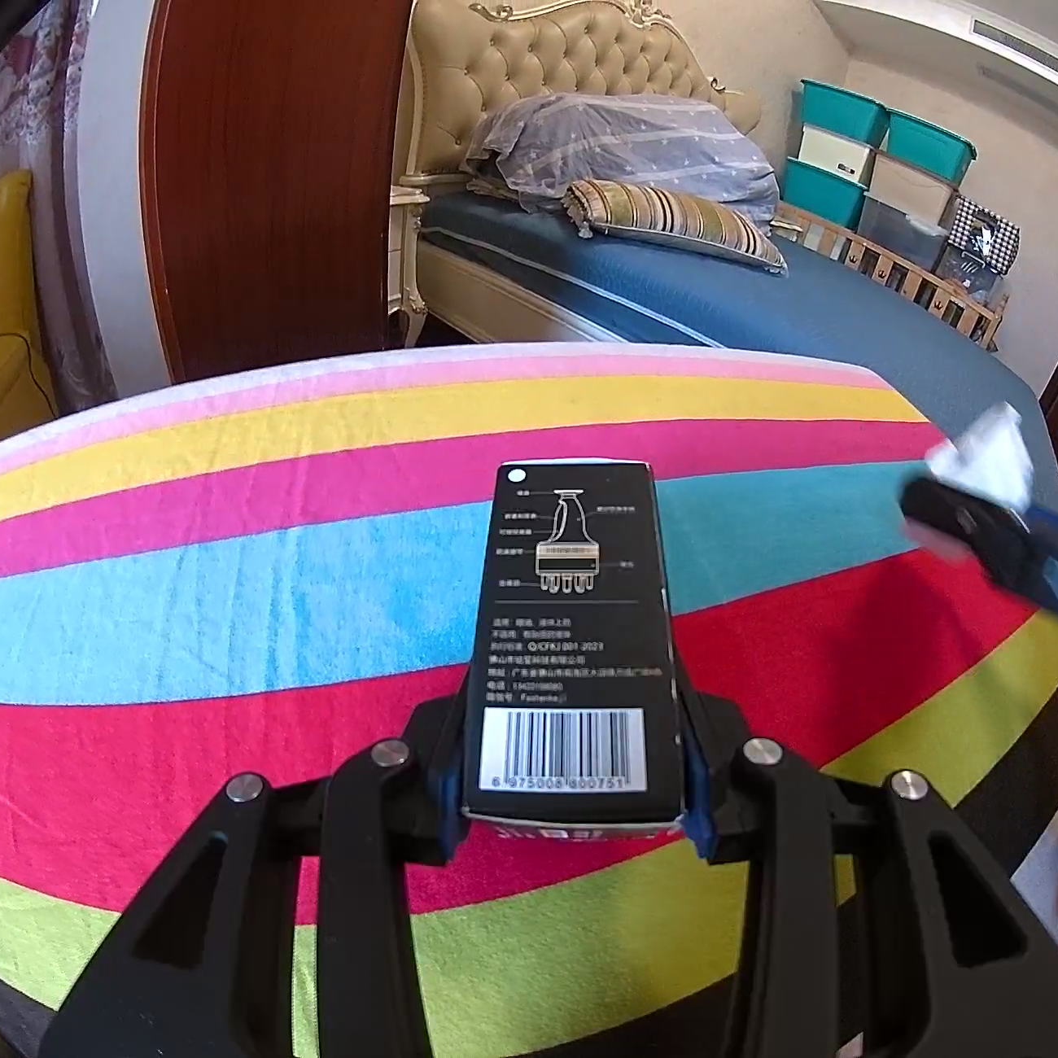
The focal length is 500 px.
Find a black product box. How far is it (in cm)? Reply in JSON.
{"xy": [572, 706], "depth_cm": 8.4}
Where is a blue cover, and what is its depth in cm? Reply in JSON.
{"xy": [644, 291], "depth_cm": 95.6}
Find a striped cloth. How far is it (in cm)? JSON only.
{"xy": [179, 589], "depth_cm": 13.9}
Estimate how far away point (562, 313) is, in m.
1.135
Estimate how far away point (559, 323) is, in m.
1.152
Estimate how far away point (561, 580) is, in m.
0.100
